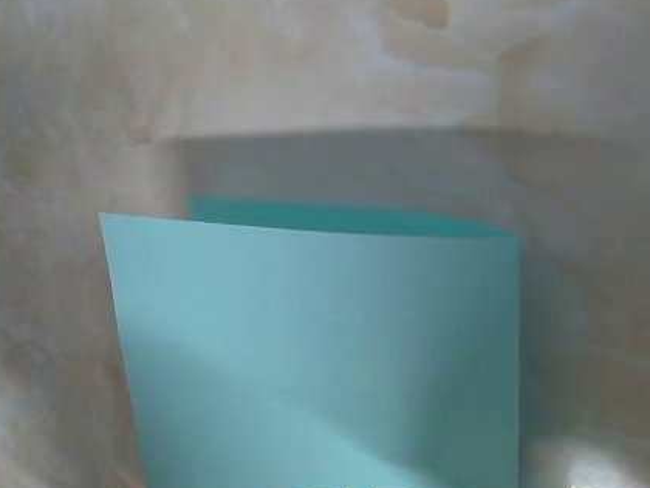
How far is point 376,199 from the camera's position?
0.119 m

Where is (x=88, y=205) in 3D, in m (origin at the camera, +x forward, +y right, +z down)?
(0.185, -0.070, -0.011)

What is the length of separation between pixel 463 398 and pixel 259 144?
0.070 metres

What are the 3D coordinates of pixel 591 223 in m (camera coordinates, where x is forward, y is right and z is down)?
(0.094, 0.042, -0.003)

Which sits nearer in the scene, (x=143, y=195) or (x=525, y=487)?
(x=525, y=487)

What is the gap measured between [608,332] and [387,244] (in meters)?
0.041

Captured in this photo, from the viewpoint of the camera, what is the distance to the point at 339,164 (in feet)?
0.406

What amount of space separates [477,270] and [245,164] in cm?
6.2

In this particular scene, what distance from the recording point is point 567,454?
0.101 metres

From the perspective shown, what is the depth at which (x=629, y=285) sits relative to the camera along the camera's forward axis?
91 mm

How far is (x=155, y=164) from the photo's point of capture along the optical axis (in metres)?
0.162

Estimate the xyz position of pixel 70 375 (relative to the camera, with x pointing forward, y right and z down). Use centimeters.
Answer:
(21.0, -8.8, 4.5)

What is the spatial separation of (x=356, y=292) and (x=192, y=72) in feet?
0.226

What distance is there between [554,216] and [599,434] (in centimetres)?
3.7

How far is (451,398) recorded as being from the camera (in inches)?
4.26

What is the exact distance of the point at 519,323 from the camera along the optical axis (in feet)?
0.334

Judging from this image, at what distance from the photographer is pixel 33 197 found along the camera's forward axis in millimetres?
206

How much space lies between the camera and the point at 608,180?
3.60 inches

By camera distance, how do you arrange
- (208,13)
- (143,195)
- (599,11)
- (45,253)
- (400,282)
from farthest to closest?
1. (45,253)
2. (143,195)
3. (208,13)
4. (400,282)
5. (599,11)

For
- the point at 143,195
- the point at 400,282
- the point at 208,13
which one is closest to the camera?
the point at 400,282

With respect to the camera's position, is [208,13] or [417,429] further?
[208,13]

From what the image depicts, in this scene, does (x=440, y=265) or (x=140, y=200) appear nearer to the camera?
(x=440, y=265)

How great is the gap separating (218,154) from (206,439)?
7.1 centimetres
